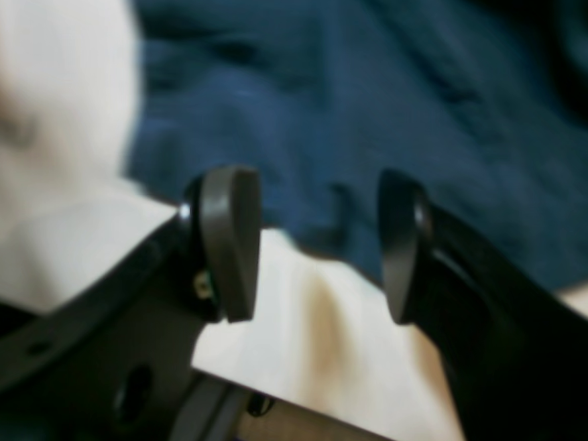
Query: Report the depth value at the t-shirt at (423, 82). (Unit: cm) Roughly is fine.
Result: Its depth is about 17 cm.
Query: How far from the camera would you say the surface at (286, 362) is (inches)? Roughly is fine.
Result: About 7 in.
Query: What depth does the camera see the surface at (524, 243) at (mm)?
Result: Roughly 164 mm from the viewpoint.
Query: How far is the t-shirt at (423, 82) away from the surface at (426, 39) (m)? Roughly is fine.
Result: Around 0.02 m, point to point.
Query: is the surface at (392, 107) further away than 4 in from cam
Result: yes
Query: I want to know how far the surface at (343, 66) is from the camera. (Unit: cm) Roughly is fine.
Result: That's 16 cm.
